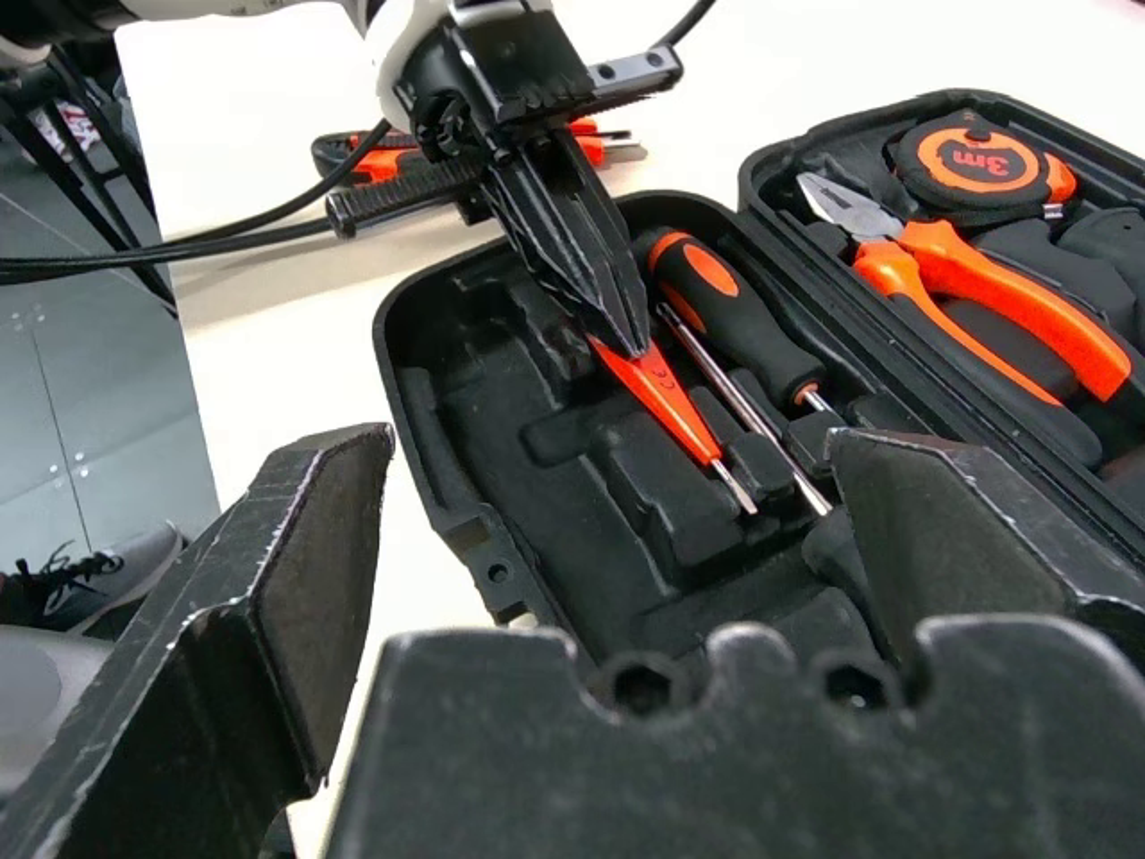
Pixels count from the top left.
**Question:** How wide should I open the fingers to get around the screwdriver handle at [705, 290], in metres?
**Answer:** 0.021 m

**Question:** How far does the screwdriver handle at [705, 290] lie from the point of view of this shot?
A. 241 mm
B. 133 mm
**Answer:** A. 241 mm

